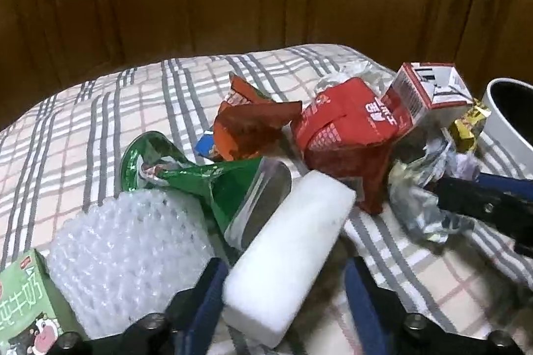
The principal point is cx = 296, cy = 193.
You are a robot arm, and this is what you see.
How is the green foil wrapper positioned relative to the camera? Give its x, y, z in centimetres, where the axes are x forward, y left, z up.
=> (12.2, 1.7, -0.3)
